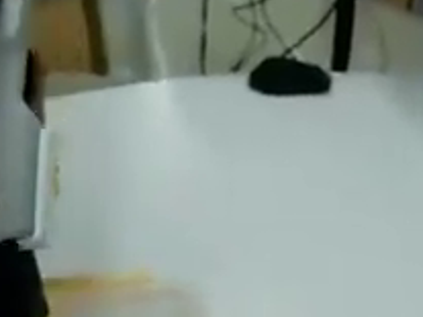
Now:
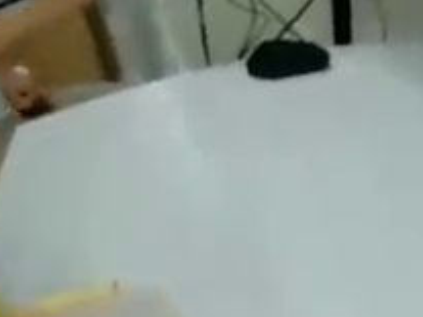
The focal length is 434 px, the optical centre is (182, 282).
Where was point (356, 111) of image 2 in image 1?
[360, 136]
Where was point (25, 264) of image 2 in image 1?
hidden
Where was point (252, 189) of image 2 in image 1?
[258, 199]
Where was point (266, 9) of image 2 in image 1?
[268, 27]
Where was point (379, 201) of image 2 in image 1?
[381, 225]
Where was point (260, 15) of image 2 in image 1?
[260, 32]
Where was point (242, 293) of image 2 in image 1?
[248, 299]
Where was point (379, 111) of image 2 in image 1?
[381, 139]
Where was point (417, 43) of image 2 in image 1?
[419, 79]
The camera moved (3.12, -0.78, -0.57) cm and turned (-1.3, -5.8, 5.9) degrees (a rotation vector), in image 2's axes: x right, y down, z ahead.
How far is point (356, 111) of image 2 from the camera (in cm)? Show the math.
Same point in image 1: (360, 136)
Lens distortion: too large to triangulate
Depth by eye ~ 37.3 cm
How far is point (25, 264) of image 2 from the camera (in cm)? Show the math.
Same point in image 1: hidden, so can't triangulate
Depth by eye ~ 33.1 cm
